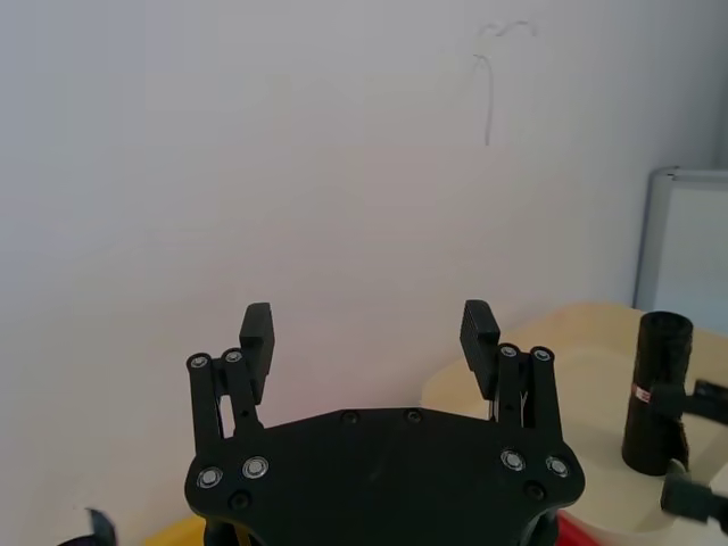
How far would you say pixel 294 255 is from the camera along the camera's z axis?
443 mm

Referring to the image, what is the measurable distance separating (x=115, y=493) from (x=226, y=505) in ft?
1.297

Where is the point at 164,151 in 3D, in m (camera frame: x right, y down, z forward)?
(-0.159, -0.100, 0.354)

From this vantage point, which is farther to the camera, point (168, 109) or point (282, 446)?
point (168, 109)

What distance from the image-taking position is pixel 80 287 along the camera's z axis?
13.55 inches

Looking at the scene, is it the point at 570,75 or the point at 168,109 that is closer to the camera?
the point at 168,109

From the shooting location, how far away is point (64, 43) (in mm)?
302

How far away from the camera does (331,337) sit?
0.494m

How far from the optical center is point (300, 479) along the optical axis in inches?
3.80

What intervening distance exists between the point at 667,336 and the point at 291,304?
1.137ft

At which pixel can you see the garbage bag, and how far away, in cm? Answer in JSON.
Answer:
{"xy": [647, 438], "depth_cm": 43.1}

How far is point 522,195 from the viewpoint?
0.620m

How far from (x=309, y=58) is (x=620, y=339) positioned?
1.799 ft

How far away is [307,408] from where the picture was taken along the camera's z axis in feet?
1.640

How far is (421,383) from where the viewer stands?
0.599 meters

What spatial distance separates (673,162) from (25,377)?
104.8cm

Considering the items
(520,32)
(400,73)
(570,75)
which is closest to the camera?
(400,73)

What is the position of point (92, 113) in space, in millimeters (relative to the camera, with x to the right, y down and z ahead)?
(-196, -119, 320)

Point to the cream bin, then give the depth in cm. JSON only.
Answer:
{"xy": [569, 342], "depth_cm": 64.6}
